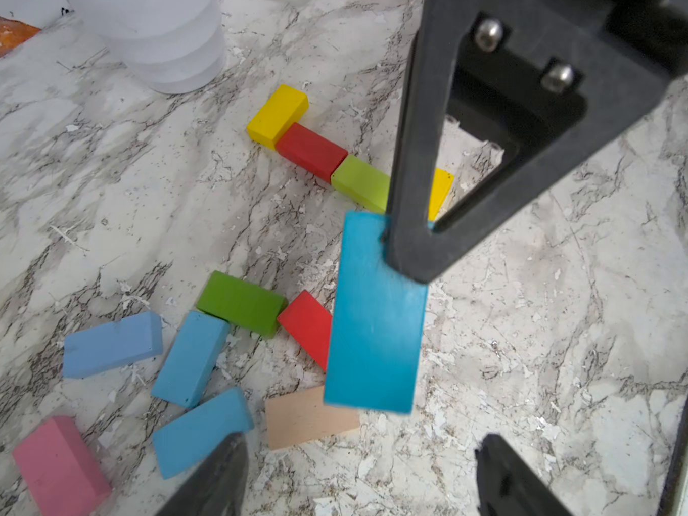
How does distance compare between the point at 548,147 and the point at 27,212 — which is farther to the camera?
the point at 27,212

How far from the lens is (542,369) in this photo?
9.63 inches

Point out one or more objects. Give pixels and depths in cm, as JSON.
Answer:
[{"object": "teal block", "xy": [375, 313], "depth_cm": 9.9}]

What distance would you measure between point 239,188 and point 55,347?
0.178 m

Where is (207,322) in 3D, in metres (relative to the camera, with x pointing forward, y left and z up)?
(0.252, 0.098, -0.044)

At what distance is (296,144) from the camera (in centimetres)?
30.8

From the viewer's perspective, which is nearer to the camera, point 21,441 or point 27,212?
point 21,441

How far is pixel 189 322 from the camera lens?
25.2 cm

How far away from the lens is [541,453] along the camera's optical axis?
0.225 metres

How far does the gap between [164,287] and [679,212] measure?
44.5 centimetres

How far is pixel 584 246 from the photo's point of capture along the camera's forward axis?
0.278 meters

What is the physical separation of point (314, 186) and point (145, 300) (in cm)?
16.2

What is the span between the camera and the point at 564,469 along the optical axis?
22.1cm

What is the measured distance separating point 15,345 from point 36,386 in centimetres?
3.7

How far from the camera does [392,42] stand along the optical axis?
37.4cm

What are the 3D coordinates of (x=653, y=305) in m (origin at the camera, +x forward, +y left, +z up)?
(0.259, -0.245, -0.035)

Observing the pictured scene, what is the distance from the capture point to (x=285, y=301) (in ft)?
0.845

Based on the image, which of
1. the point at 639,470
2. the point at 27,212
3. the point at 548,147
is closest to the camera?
the point at 548,147
